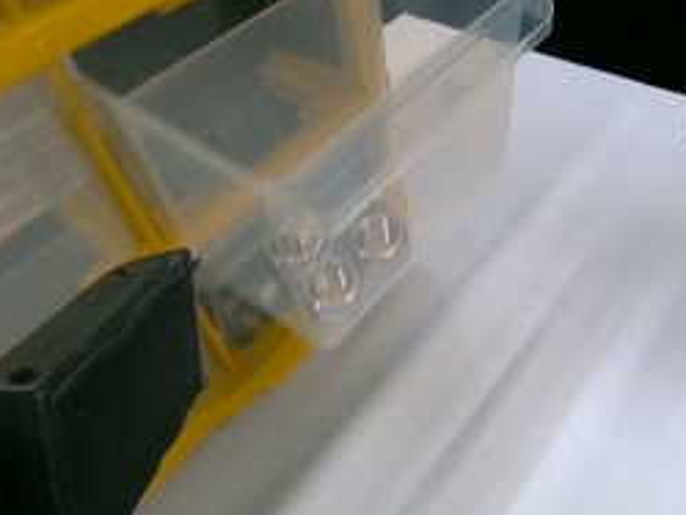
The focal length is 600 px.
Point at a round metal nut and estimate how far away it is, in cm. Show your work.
Location: (378, 232)
Endpoints: (378, 213), (378, 257)
Size in the image = 257 - 213 = 44 px
True size: about 1.6 cm
Distance from the camera = focal length * true size / size in the image = 600 * 1.6 / 44 = 21.8 cm
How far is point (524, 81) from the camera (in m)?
0.484
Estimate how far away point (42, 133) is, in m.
0.182
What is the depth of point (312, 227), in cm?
14.9
